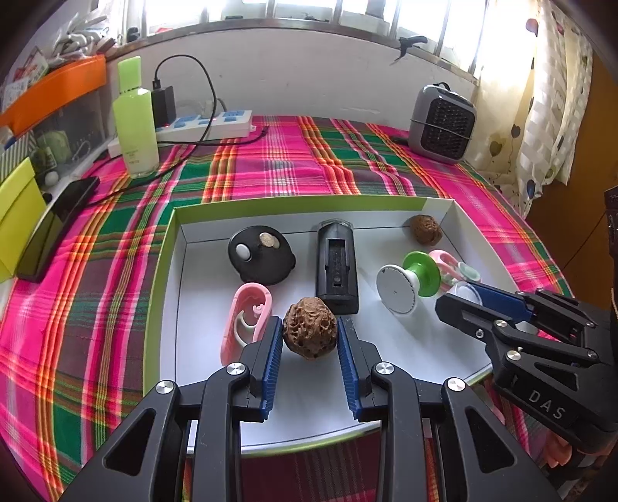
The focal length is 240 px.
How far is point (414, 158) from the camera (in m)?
0.334
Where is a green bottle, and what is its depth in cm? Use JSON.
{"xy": [134, 117], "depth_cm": 17.3}
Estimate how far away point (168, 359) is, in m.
0.103
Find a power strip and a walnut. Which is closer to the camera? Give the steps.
Power strip: at (228, 124), depth ≈ 28.8 cm
Walnut: at (309, 326), depth ≈ 10.3 cm
Depths: 10.3 < 28.8
Answer: walnut
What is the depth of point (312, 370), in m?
0.121
